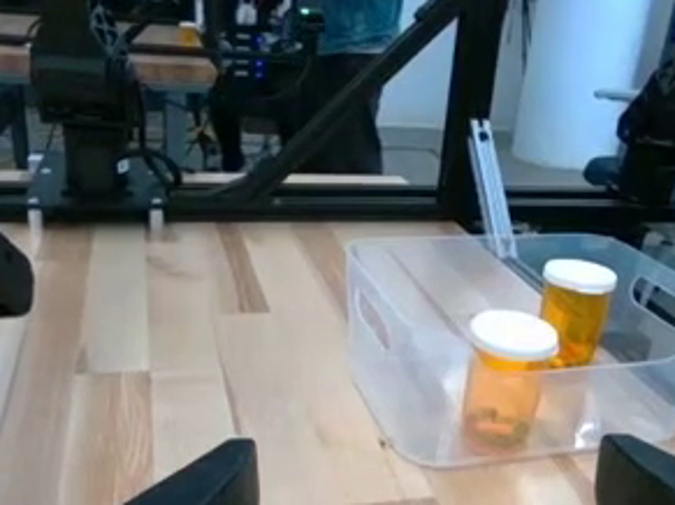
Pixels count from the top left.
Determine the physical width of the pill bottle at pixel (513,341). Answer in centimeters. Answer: 3.7
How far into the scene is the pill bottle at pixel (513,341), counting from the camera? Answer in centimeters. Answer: 38.6
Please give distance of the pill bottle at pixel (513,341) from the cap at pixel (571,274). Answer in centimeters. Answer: 8.4
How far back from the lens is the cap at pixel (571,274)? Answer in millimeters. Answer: 445
